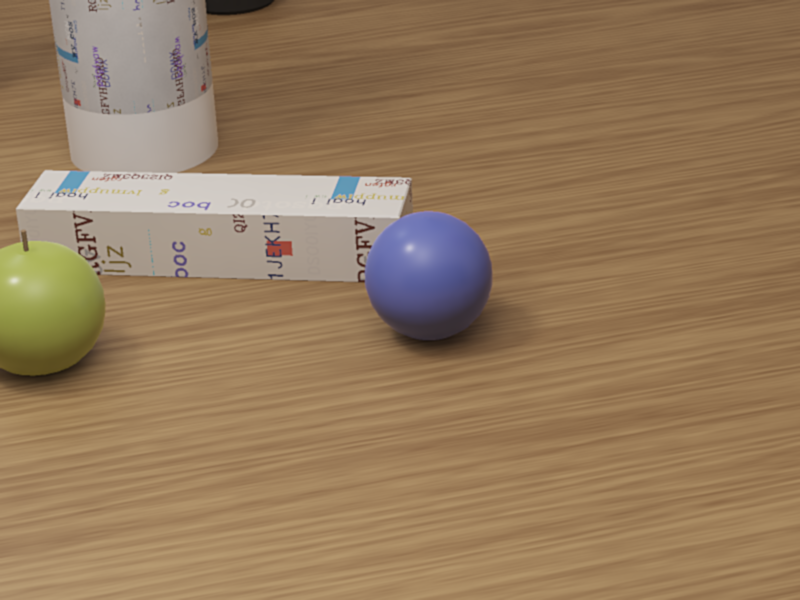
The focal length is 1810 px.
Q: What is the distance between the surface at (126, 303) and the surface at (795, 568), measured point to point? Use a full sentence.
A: A string stretched from the surface at (126, 303) to the surface at (795, 568) would measure 374 mm.
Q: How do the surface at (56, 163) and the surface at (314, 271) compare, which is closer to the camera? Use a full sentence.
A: When the surface at (56, 163) and the surface at (314, 271) are compared by distance to the camera, the closer is the surface at (314, 271).
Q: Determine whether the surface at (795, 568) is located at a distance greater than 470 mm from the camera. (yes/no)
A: yes
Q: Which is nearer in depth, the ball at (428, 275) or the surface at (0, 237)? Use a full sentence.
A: Of the surface at (0, 237) and the ball at (428, 275), the one nearer the lens is the ball at (428, 275).
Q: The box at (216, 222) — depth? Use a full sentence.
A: Looking through the camera, the box at (216, 222) is about 914 mm away.
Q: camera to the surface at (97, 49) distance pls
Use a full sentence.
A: The distance from the camera to the surface at (97, 49) is 1011 mm.
